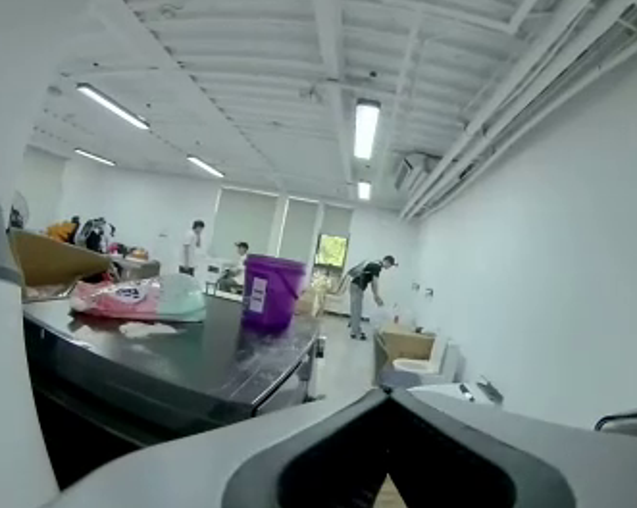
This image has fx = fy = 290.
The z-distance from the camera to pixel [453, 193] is 3.6 meters.
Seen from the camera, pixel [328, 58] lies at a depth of 1.8 meters.
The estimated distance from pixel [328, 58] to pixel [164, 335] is 2.0 meters.
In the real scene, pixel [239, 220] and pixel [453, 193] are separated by 3.3 meters, point to point.
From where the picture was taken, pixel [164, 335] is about 0.5 meters away.
